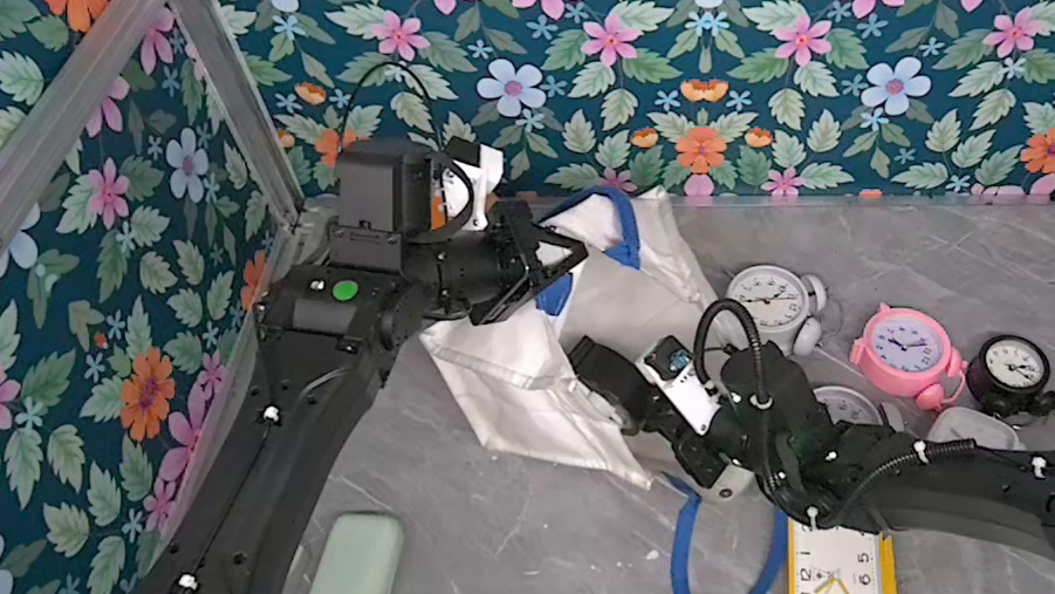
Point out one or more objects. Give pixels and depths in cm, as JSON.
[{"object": "black twin-bell alarm clock", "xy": [1004, 376], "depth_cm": 100.7}]
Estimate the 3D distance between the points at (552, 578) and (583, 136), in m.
0.586
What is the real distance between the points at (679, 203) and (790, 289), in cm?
25.8
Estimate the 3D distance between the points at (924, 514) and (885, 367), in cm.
41.5
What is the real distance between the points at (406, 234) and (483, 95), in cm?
59.1
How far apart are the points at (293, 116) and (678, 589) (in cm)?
80.7
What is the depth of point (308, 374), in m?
0.498
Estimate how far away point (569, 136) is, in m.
1.187
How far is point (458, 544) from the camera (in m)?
0.924
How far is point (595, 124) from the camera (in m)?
1.173
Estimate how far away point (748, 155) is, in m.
1.211
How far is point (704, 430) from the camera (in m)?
0.799
